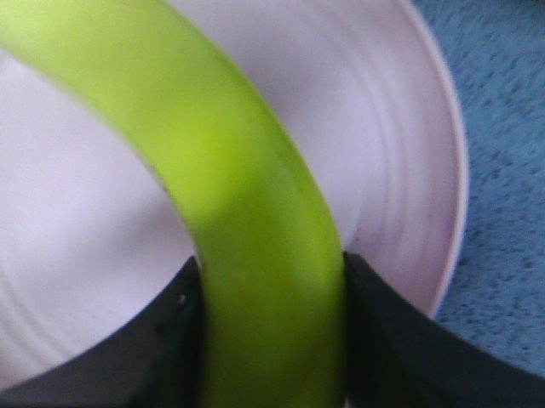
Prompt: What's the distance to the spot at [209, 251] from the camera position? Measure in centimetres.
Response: The spot at [209, 251] sits about 9.1 cm away.

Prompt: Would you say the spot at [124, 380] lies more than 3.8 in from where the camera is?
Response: no

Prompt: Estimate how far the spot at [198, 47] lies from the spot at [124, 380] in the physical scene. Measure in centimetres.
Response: Around 6.7 cm.

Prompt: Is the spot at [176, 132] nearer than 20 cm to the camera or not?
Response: yes

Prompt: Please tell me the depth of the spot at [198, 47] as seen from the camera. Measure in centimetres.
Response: It's about 9.3 cm away.

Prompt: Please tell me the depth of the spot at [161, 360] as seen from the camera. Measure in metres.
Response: That's 0.066 m.

